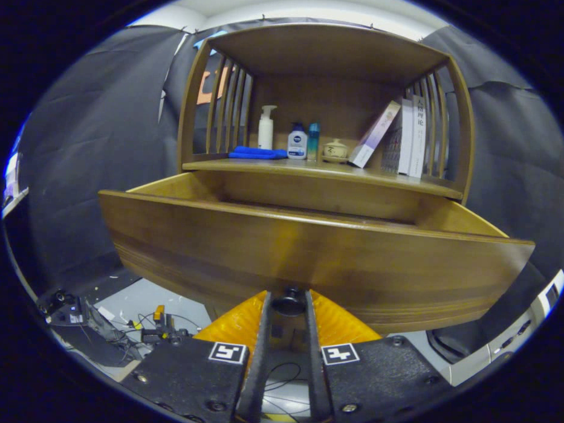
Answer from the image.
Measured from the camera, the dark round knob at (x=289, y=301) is 120 millimetres away.
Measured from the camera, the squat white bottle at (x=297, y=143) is 582 millimetres away.
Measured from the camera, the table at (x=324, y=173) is 299 millimetres away.
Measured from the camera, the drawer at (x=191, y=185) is 355 millimetres away.
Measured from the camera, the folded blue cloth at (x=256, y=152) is 520 millimetres away.
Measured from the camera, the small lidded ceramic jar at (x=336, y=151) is 521 millimetres away.
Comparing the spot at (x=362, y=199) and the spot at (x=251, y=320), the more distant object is the spot at (x=362, y=199).
